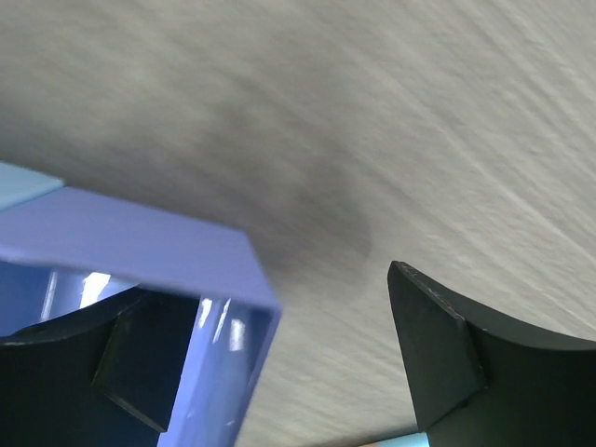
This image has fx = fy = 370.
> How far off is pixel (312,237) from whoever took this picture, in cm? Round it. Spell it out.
sixteen centimetres
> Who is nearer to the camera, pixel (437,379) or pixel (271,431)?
pixel (437,379)
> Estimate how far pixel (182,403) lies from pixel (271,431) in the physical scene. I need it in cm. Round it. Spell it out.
five centimetres
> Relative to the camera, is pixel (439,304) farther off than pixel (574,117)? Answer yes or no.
no
